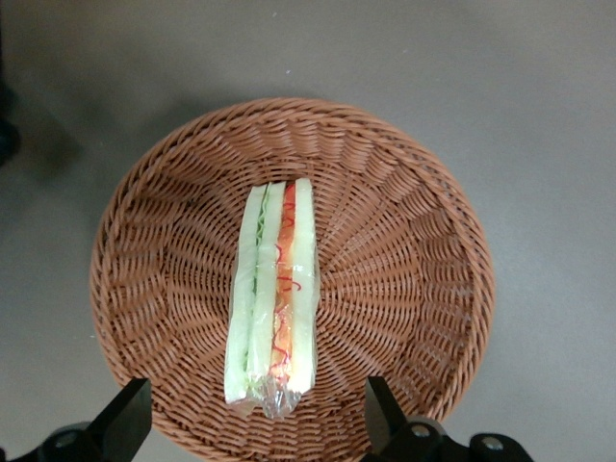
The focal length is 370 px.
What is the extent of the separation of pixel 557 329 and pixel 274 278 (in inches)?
10.30

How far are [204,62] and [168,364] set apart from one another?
24.8 centimetres

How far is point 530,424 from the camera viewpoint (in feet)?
1.118

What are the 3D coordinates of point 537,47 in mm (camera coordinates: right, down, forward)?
(173, -143, 282)

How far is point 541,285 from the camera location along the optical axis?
31.6 cm

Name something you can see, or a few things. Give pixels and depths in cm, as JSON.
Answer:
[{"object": "sandwich", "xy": [274, 294], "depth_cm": 22.2}]

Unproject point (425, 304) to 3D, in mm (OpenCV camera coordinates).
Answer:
(94, 56, 304)

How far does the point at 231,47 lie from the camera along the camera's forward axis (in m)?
0.289

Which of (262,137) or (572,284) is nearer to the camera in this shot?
(262,137)

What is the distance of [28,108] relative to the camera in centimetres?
30.1

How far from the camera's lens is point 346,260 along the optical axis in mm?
298

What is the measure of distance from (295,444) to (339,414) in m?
0.044

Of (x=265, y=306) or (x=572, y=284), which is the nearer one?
(x=265, y=306)

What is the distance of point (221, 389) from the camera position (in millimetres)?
329

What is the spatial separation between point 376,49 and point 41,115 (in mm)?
274

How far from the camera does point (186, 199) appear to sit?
296 millimetres

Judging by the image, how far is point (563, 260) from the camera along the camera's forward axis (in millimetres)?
312

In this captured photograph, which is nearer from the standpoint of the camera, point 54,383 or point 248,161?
point 248,161
